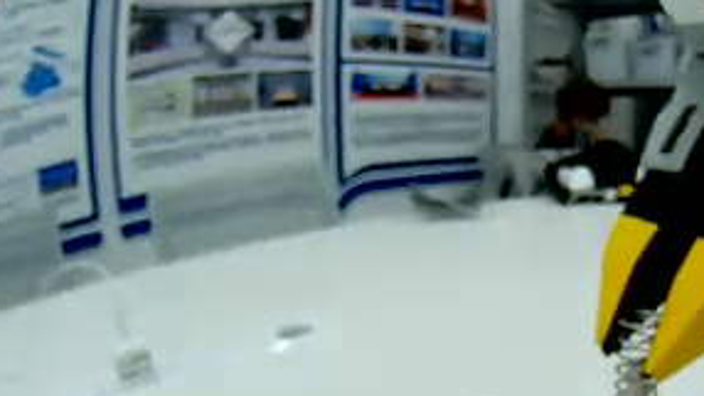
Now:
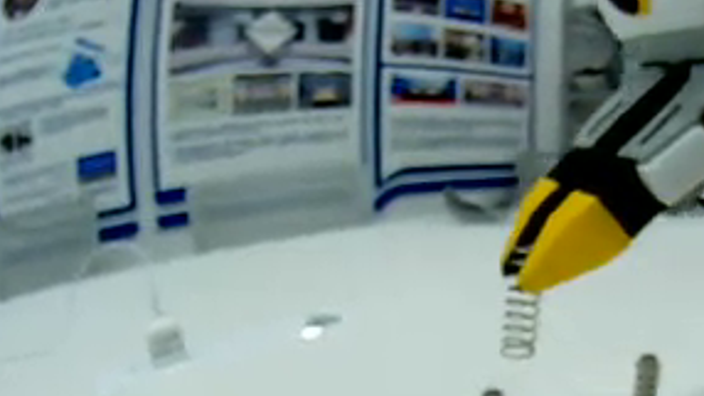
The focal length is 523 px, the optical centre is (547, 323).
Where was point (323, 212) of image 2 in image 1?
[287, 214]
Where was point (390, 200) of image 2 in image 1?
[353, 199]
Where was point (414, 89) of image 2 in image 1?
[375, 85]
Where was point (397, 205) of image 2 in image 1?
[361, 203]
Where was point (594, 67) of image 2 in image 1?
[555, 57]
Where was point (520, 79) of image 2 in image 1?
[481, 72]
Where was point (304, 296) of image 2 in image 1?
[273, 306]
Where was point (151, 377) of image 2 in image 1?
out of view
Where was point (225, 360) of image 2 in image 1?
[197, 381]
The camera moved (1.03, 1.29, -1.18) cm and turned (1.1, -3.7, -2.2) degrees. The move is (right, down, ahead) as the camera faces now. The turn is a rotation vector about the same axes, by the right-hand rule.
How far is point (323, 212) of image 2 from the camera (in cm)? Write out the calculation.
Same point in image 1: (287, 214)
Lens distortion: too large to triangulate
Estimated depth ≈ 105.5 cm
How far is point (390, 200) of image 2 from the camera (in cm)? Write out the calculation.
Same point in image 1: (353, 199)
Lens distortion: too large to triangulate
Estimated depth ≈ 228.8 cm
